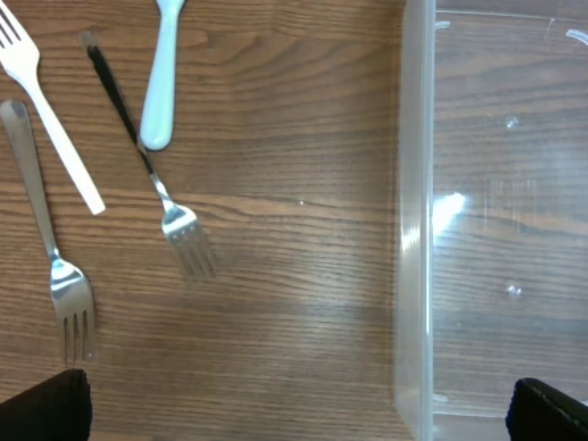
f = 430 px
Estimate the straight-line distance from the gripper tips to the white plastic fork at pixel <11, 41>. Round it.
34 centimeters
